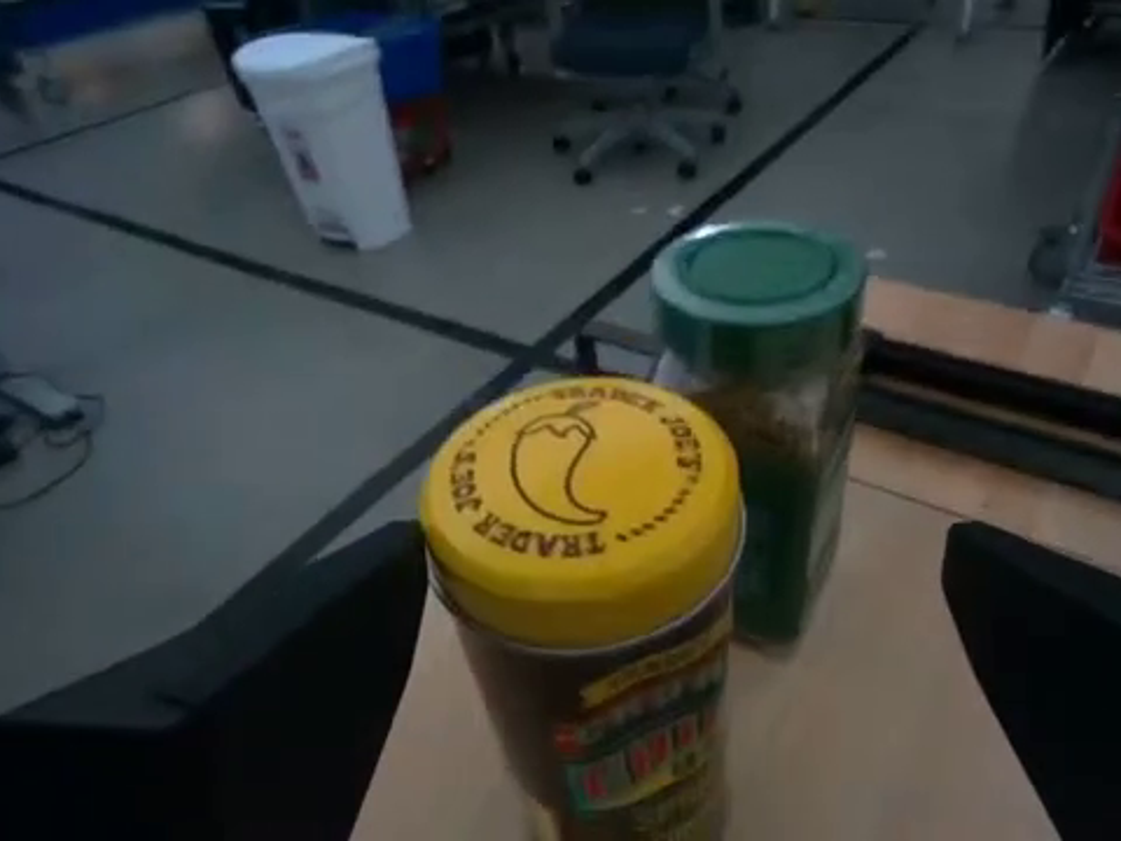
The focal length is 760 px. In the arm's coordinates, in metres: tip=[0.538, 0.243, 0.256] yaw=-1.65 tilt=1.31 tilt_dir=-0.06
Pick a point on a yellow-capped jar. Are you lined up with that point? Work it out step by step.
Yellow-capped jar: at (580, 594)
Where the gripper would land if it went straight down: (691, 558)
Gap right in the image ≈ -0.014 m
Gap up in the image ≈ -0.013 m
Image right, in the arm's axes = (cos(yaw), sin(yaw)) = (cos(-1.65), sin(-1.65)) = (-0.079, -0.997)
Image up, in the arm's axes = (-sin(yaw), cos(yaw)) = (0.997, -0.079)
Move = gap right × image right + gap up × image up = -0.014 × (-0.079, -0.997) + (-0.013) × (0.997, -0.079) = (-0.012, 0.015) m
New position = tip + move = (0.538, 0.243) + (-0.012, 0.015) = (0.526, 0.258) m
Length of the move = √((-0.012)² + 0.015²) = 0.019 m
Lined up (within 0.02 m)? 0.019 < 0.02, so yes
